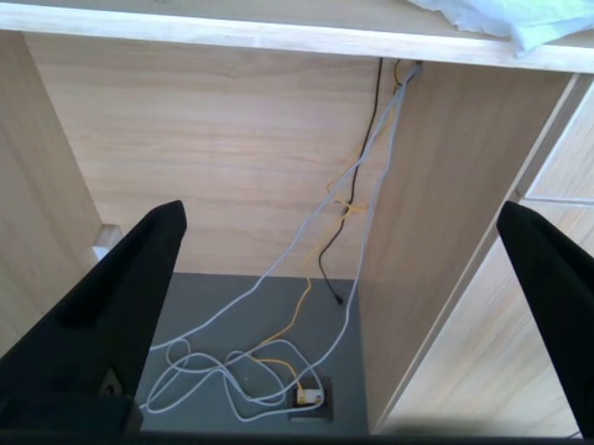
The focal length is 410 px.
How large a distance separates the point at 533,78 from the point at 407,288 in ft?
1.493

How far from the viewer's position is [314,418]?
1.051 metres

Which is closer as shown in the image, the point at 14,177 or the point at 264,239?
the point at 14,177

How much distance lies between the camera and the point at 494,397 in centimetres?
74.9

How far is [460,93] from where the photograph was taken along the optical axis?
572 mm

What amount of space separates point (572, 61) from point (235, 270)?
1.113 meters

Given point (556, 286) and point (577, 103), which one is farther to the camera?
point (577, 103)

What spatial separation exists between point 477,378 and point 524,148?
45.4 cm

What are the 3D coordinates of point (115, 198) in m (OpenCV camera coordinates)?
(-0.465, -0.062, 1.113)

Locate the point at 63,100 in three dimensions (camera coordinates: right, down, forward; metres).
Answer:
(-0.491, -0.258, 0.919)

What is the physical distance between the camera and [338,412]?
1062 mm

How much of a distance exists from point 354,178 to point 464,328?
52.2 centimetres

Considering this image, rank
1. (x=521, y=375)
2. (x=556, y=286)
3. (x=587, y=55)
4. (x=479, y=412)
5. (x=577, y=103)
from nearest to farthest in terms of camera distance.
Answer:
(x=556, y=286), (x=587, y=55), (x=577, y=103), (x=521, y=375), (x=479, y=412)

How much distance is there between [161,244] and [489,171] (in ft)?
1.478

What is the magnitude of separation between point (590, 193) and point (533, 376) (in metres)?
0.421

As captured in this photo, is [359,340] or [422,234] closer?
[422,234]

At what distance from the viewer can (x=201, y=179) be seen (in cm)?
105.6

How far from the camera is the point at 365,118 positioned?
90.7cm

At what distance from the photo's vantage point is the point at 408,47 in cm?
29.4

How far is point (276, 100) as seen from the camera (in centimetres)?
89.1

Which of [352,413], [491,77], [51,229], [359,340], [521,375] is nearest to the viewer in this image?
[491,77]

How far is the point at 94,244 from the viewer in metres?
1.125

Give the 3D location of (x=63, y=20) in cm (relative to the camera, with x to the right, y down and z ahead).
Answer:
(-15.7, -13.7, 29.6)
